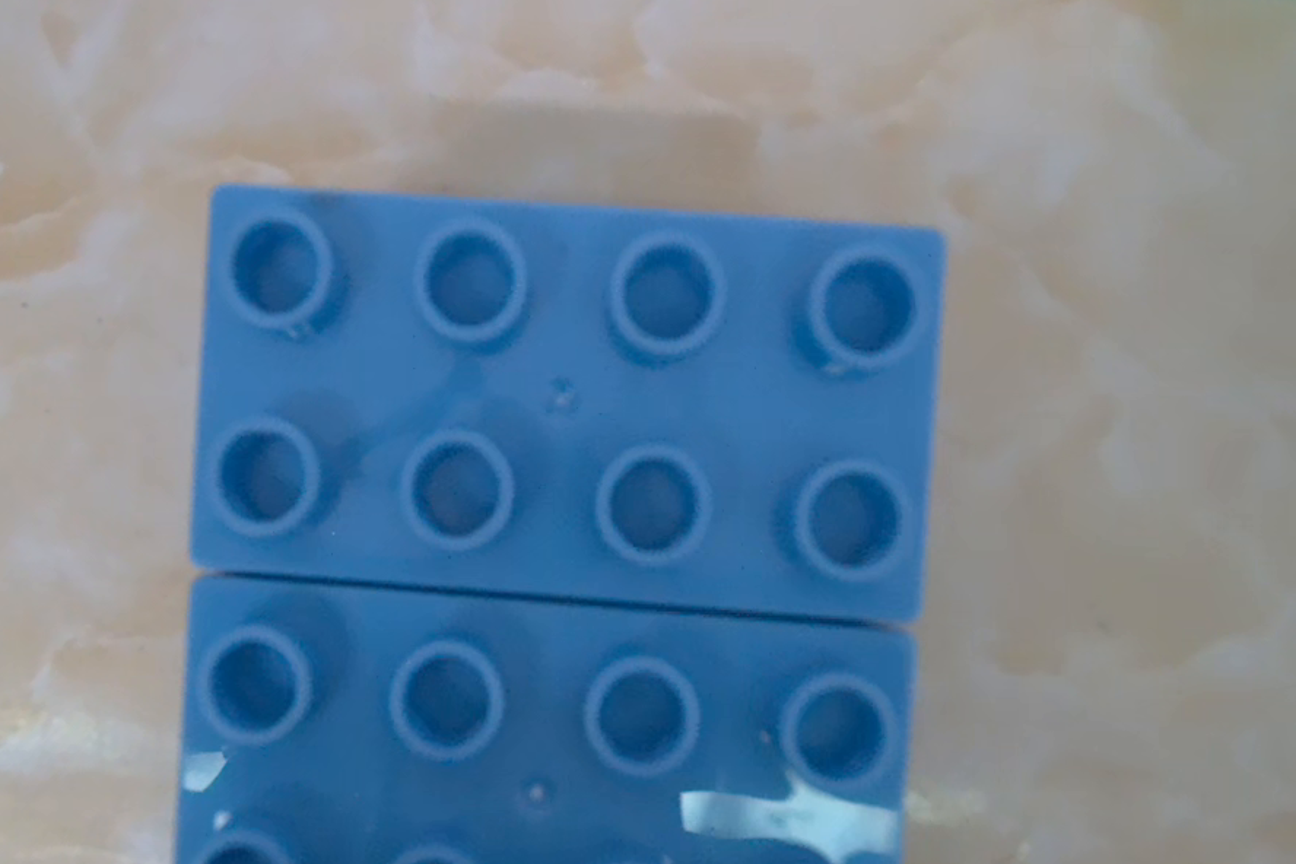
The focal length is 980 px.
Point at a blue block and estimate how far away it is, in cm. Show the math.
Location: (488, 793)
Endpoints: (181, 767), (903, 822)
Size in pixels = sqrt((903 - 181)^2 + (822 - 767)^2) = 724 px
True size: about 6.1 cm
Distance = focal length * true size / size in pixels = 980 * 6.1 / 724 = 8.3 cm
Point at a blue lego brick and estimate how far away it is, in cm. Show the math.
Location: (575, 403)
Endpoints: (201, 376), (931, 427)
Size in pixels = sqrt((931 - 201)^2 + (427 - 376)^2) = 732 px
True size: about 6.2 cm
Distance = focal length * true size / size in pixels = 980 * 6.2 / 732 = 8.3 cm
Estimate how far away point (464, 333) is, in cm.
7.9
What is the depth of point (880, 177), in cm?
12.2
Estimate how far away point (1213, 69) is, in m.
0.121
